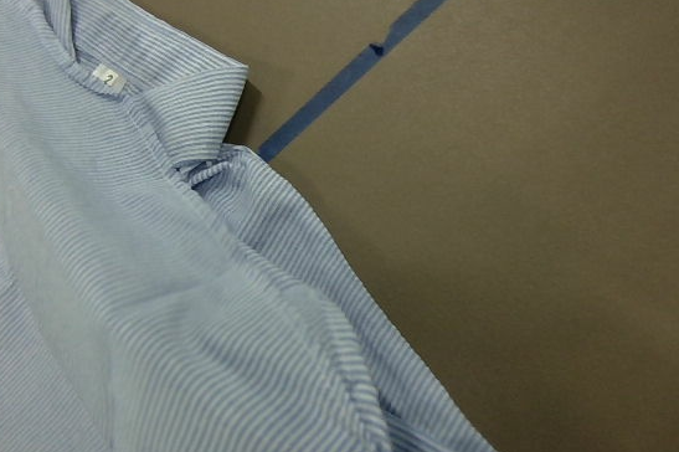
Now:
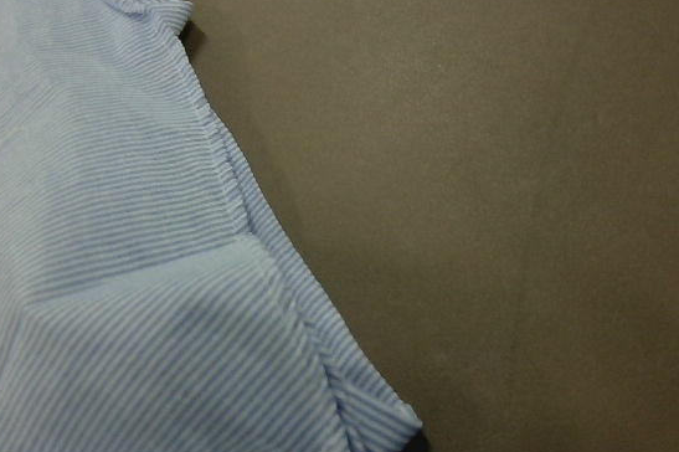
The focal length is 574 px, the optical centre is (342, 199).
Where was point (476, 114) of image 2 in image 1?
out of view
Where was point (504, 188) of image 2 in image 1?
out of view
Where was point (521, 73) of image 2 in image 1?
out of view
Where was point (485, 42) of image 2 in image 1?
out of view
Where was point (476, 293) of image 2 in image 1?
out of view
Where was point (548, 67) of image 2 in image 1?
out of view
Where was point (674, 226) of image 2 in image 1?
out of view
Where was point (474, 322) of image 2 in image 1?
out of view
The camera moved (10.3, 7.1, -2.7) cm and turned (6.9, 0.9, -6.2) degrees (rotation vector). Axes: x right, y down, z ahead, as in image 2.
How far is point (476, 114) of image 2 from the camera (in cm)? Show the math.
Same point in image 1: out of view, so can't triangulate
Depth by eye ≈ 19.7 cm
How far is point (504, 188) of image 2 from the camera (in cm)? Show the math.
Same point in image 1: out of view, so can't triangulate
Depth by eye ≈ 18.2 cm
